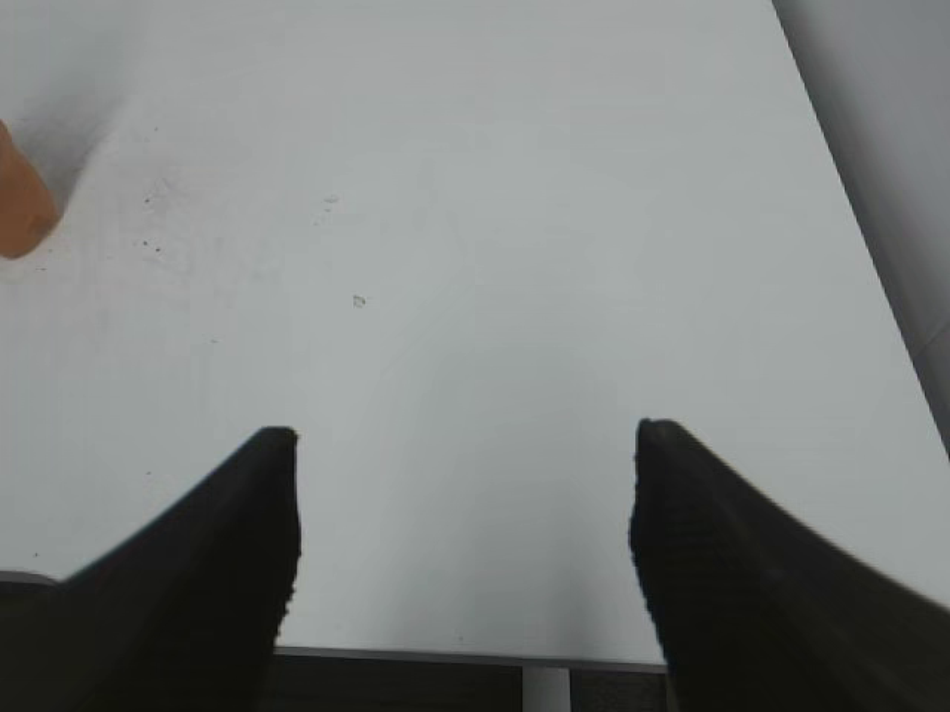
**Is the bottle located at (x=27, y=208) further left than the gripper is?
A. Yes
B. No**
A. Yes

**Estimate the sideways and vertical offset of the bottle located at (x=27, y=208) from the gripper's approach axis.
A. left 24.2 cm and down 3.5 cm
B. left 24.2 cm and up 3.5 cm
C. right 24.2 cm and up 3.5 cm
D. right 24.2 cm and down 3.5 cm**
A. left 24.2 cm and down 3.5 cm

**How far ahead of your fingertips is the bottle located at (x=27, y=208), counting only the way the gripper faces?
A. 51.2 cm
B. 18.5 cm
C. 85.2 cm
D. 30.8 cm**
D. 30.8 cm

